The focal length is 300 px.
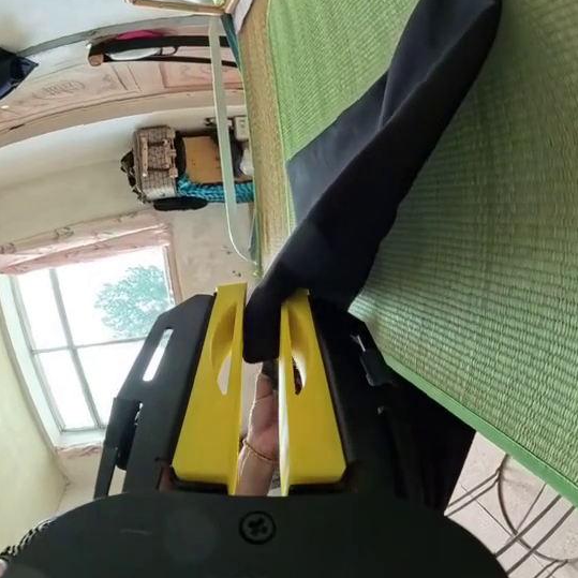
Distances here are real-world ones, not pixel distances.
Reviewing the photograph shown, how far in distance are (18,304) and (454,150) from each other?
4136mm

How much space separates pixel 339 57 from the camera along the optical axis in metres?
0.331

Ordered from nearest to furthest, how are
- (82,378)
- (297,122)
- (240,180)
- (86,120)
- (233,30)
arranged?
(297,122), (233,30), (86,120), (240,180), (82,378)

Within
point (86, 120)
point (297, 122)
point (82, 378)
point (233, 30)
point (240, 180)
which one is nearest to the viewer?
point (297, 122)

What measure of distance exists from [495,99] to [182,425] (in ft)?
0.845

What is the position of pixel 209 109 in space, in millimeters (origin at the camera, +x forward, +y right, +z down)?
(1791, -514, -1212)

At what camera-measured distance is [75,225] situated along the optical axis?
2533 mm

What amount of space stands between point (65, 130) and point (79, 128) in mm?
102

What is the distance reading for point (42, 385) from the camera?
2.974 metres

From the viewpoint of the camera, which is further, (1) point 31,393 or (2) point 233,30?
(1) point 31,393

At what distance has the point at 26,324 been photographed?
2.760m

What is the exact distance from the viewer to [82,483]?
10.326 ft

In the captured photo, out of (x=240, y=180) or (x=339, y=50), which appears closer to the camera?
(x=339, y=50)

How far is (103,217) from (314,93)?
9.481 ft

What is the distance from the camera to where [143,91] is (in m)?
1.471

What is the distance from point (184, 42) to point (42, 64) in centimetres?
63.6

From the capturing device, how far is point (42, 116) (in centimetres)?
136.4

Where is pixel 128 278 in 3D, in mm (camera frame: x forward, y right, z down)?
(2927, -1708, -120)

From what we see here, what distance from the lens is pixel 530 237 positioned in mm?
176

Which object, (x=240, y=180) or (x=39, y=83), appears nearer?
(x=39, y=83)

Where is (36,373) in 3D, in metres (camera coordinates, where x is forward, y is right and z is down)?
(2.923, -3.200, 1.082)

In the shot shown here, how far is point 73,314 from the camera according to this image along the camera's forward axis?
288.9 cm

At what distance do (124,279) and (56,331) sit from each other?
117.6 centimetres
